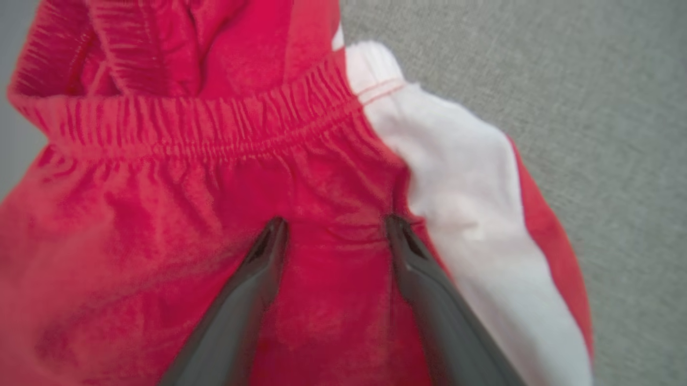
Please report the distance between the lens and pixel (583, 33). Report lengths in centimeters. About 9.0 centimeters.
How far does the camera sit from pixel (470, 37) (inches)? Depth: 3.5 inches.
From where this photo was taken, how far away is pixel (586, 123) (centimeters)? Estimated at 8.8 centimeters.
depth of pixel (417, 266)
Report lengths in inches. Around 3.1 inches.
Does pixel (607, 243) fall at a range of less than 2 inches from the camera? No.
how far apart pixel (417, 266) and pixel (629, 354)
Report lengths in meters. Around 0.085 meters.
